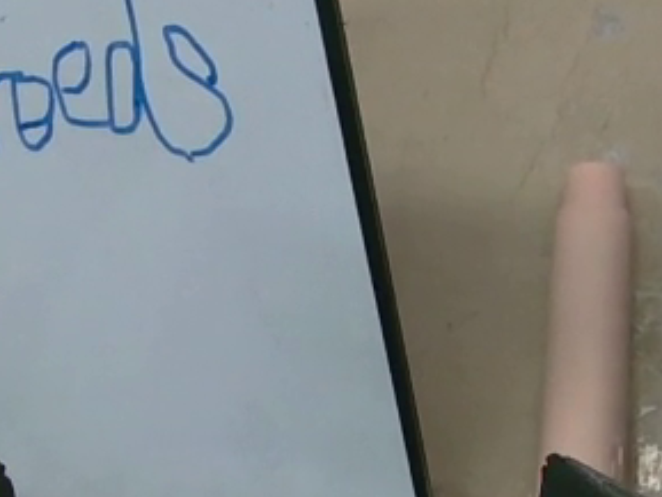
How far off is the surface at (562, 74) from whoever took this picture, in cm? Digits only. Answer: 44.4
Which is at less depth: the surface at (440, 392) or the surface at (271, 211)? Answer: surface at (271, 211)
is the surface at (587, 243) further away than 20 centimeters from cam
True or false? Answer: True.
